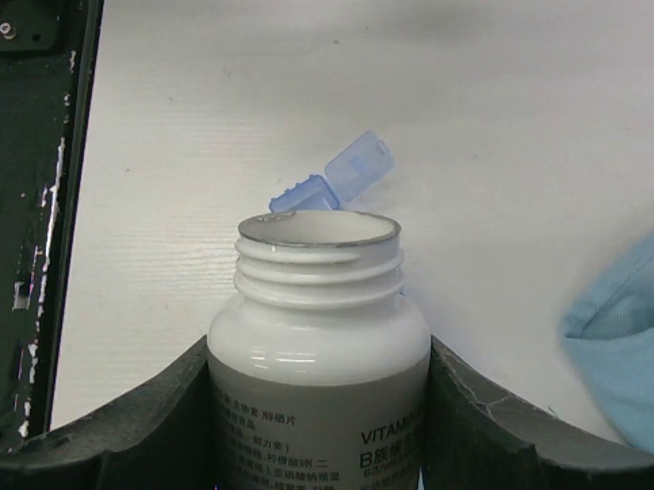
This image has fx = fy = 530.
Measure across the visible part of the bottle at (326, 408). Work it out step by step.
True span ≈ 4.4 cm
Endpoints: (214, 408), (423, 408)
Apparent span = 423 - 214 = 209 px
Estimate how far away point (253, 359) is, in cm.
10.1
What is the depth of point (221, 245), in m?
0.34
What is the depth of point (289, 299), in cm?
9.8
